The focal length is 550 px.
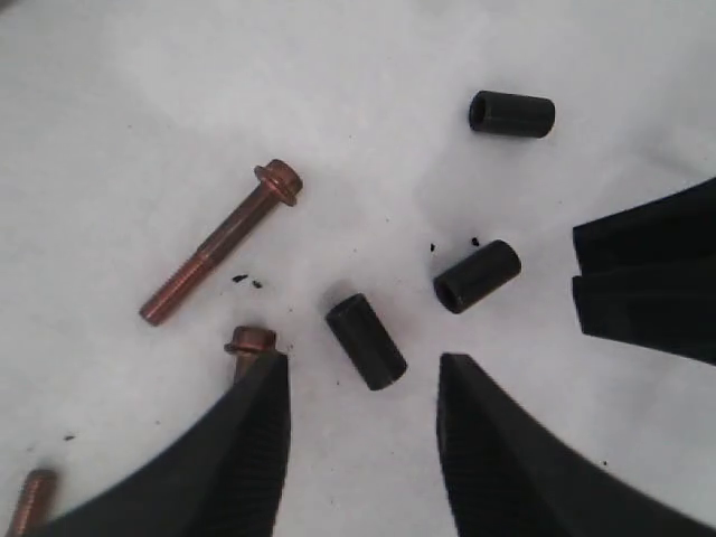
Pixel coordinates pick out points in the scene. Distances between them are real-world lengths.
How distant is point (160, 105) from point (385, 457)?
160mm

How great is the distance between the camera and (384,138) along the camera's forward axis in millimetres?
235

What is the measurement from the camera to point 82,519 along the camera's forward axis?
62 mm

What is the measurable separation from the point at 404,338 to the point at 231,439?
15.2cm

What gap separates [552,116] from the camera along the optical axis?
24.7 cm

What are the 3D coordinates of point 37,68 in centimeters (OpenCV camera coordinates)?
(-11.1, -6.1, 19.3)

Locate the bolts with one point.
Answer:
(225,252)

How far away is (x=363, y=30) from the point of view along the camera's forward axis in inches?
9.32

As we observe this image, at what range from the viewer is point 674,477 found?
26.7cm

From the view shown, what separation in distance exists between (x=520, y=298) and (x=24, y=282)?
0.195m

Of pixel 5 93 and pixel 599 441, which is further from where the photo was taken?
pixel 599 441

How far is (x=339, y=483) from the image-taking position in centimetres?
21.4

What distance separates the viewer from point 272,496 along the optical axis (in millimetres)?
101

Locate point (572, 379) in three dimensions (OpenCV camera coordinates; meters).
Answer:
(0.097, 0.062, 0.253)

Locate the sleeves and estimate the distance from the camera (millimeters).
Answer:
(366,341), 208 millimeters

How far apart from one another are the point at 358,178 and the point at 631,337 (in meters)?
0.117

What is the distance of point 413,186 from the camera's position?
0.237 m

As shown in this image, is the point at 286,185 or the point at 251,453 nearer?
the point at 251,453

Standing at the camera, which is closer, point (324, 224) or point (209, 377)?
point (209, 377)
